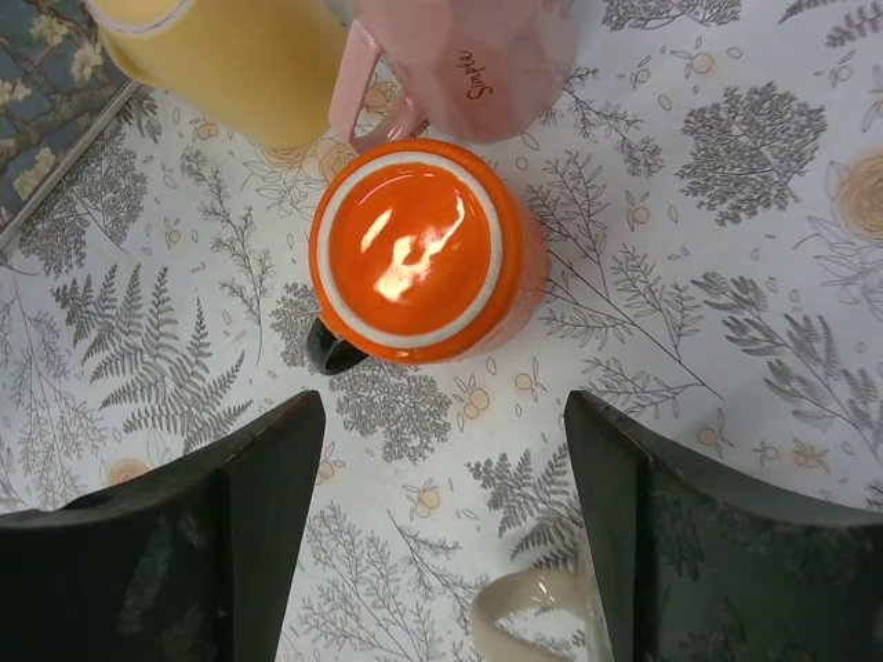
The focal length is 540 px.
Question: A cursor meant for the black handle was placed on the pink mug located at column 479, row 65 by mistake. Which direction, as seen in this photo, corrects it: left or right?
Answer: left

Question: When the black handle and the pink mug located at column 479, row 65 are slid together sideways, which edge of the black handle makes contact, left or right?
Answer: right

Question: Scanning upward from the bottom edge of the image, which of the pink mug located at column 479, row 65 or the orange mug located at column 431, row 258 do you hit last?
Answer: the pink mug

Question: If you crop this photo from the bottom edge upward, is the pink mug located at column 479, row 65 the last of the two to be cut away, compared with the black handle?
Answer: yes

